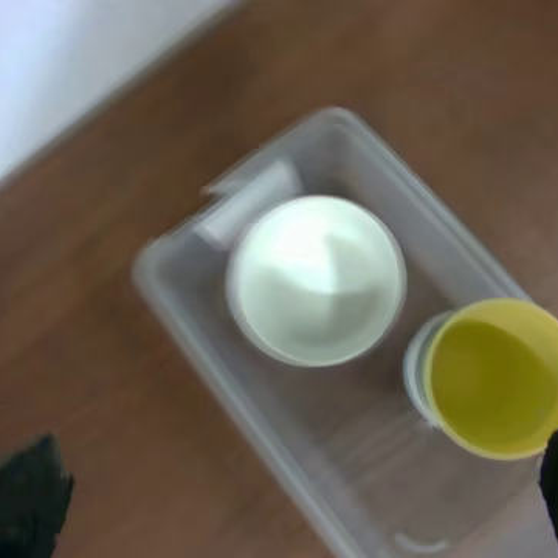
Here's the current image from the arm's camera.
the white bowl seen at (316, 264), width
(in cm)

12.1 centimeters

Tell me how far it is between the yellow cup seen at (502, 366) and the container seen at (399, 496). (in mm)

169 millimeters

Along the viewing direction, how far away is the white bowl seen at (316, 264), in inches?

14.8 inches

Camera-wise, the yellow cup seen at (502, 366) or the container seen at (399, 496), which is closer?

the yellow cup

